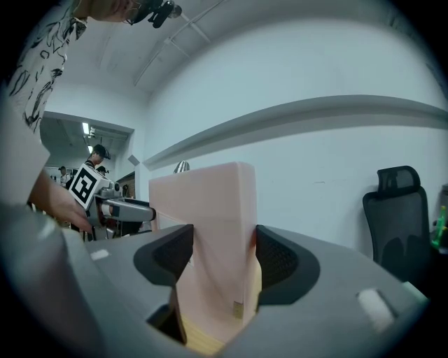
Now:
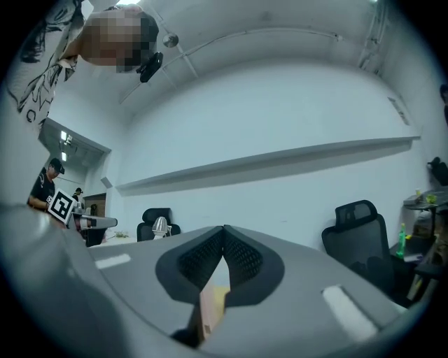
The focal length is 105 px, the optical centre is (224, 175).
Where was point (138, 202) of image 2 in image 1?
[165, 173]
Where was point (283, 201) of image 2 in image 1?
[320, 158]
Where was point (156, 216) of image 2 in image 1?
hidden
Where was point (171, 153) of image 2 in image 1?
[192, 116]
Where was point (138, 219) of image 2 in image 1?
hidden
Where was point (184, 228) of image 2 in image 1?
hidden
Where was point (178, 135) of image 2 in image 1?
[198, 98]
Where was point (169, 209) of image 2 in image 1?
hidden
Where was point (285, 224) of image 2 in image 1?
[322, 185]
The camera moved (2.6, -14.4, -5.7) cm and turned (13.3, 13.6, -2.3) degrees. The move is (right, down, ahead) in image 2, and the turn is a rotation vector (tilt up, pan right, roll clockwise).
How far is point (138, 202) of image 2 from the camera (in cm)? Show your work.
Same point in image 1: (165, 173)
Lens distortion: too large to triangulate
Depth by eye ≈ 119.0 cm
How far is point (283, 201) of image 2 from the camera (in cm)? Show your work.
Same point in image 1: (320, 158)
Lens distortion: too large to triangulate
Depth by eye ≈ 72.4 cm
